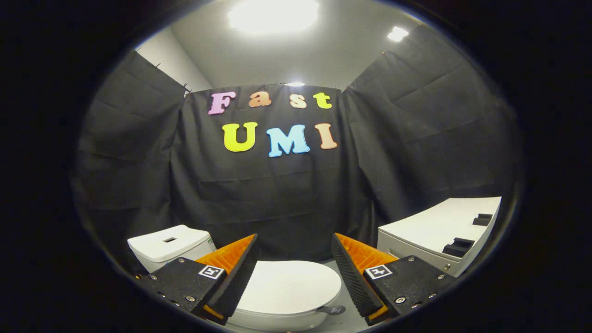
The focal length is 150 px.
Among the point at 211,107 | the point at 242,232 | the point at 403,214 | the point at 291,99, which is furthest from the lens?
the point at 291,99

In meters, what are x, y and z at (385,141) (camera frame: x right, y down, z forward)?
(0.673, -0.283, 1.050)

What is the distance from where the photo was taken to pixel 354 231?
1199mm

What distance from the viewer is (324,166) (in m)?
1.307

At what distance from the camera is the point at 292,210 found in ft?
3.810

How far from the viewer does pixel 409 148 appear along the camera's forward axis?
850mm

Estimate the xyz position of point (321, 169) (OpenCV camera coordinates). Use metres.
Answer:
(0.175, -0.027, 1.293)

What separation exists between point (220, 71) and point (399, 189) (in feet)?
13.504

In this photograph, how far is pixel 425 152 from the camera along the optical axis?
730 mm

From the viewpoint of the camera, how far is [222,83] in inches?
111.34

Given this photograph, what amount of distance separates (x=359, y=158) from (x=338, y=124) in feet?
1.661

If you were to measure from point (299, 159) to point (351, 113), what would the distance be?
82.4 cm

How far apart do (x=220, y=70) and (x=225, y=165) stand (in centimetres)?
316.7

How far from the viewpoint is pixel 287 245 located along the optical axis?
1.077 meters

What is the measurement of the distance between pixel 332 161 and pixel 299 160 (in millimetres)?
293

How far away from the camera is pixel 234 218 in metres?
1.049

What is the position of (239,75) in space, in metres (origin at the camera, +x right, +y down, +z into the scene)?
(-1.465, -2.637, 2.652)

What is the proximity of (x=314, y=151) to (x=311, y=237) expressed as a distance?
0.844 meters

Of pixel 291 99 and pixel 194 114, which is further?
pixel 291 99

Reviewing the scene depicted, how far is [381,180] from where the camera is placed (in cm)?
103.2

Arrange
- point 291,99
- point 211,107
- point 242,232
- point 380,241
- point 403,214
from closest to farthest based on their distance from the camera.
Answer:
1. point 380,241
2. point 403,214
3. point 242,232
4. point 211,107
5. point 291,99

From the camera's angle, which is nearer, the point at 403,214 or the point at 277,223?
the point at 403,214
